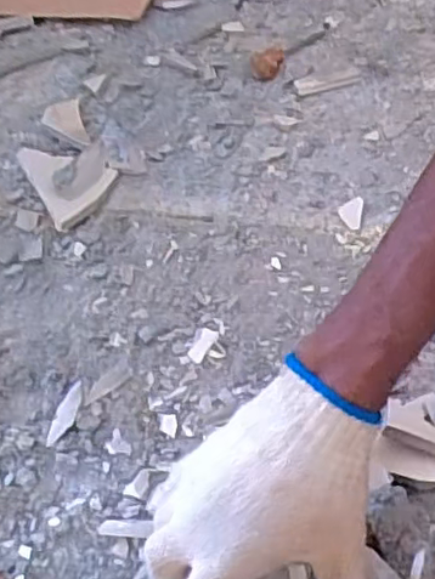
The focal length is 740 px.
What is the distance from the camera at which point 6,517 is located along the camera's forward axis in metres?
0.55

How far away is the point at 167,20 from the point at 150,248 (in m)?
0.33

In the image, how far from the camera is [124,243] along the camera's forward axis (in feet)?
2.30

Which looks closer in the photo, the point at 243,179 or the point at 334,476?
the point at 334,476

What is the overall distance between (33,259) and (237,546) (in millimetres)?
379

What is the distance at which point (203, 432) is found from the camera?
568 mm

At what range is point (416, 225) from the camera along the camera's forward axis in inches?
15.49

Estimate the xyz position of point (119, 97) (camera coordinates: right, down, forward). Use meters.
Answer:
(-0.101, -0.203, 0.809)

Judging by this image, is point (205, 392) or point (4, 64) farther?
point (4, 64)

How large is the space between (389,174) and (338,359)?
36.7 centimetres

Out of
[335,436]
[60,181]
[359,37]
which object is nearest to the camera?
[335,436]

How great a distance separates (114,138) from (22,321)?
214mm

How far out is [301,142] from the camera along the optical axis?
2.467 feet

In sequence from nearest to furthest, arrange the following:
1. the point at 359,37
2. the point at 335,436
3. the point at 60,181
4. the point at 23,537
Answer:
the point at 335,436 → the point at 23,537 → the point at 60,181 → the point at 359,37

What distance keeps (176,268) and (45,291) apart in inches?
4.54

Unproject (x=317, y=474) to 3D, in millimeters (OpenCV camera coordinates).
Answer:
(55, 102, 400)

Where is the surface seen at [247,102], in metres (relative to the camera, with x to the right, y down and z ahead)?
(0.033, -0.199, 0.797)

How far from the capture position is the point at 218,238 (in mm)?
688

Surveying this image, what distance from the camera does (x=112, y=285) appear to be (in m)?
0.67

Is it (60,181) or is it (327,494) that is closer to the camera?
(327,494)

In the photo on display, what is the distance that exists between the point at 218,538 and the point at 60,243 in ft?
1.22

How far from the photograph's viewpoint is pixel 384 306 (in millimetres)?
393

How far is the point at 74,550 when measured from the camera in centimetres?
52.8
